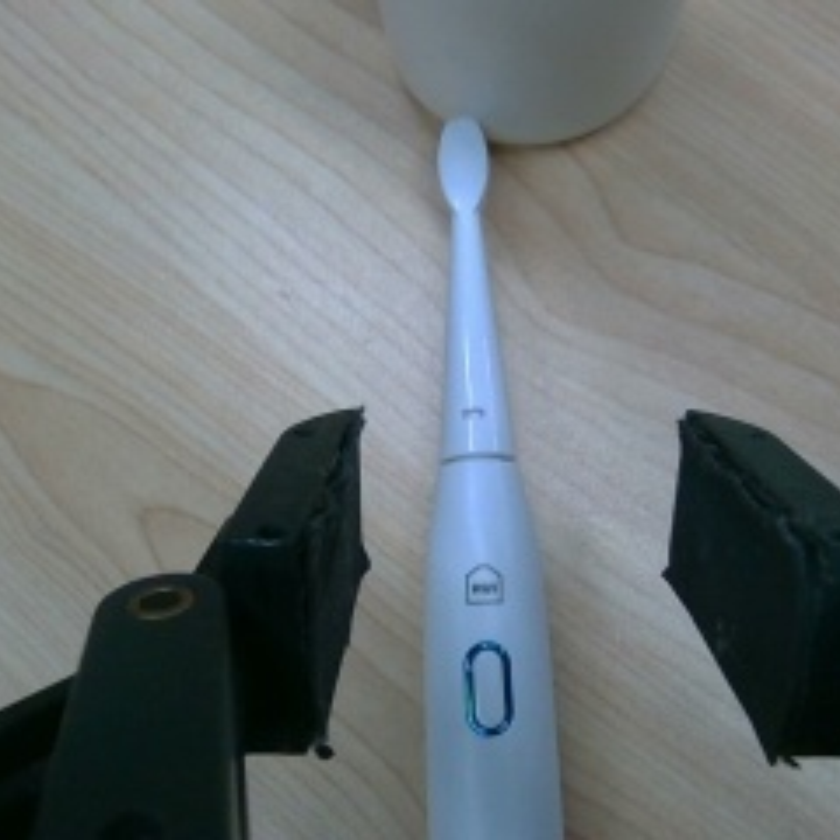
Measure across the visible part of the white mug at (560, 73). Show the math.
Physical size ~ 6.0 cm
Edge pixels: (400, 73), (659, 73)
Apparent size = 659 - 400 = 259 px
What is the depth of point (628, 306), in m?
0.175
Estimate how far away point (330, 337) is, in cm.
17.9
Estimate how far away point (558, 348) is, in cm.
17.4
